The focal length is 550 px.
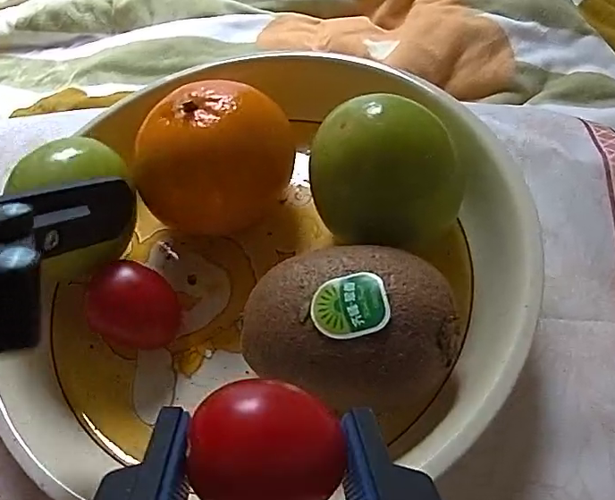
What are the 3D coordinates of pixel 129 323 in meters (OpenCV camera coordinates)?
(-0.059, 0.024, 0.174)

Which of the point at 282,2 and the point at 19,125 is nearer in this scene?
the point at 19,125

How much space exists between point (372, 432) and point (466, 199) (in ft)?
0.37

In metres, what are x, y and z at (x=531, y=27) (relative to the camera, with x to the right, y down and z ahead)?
(0.247, -0.244, 0.529)

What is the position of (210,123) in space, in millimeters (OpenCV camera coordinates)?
(-33, -43, 182)

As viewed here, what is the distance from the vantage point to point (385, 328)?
0.463 ft

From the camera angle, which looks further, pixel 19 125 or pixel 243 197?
pixel 19 125

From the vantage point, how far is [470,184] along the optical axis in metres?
0.19

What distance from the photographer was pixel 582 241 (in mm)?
196

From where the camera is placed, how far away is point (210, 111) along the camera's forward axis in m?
0.18

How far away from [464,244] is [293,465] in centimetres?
11.8

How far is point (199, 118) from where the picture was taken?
0.600 feet

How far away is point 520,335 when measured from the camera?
0.14 meters

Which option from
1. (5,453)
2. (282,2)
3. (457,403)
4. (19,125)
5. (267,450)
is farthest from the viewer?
(282,2)

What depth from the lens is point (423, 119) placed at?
0.17 metres

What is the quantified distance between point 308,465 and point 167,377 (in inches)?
3.74

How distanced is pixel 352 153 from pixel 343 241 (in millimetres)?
34

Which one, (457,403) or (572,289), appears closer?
(457,403)

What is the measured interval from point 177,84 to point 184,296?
0.325 ft

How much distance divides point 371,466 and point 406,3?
2.036 feet

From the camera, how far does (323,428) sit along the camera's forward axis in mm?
106

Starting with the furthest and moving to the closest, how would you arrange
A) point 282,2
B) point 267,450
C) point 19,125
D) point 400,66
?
1. point 282,2
2. point 400,66
3. point 19,125
4. point 267,450

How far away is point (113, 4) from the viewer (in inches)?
27.41
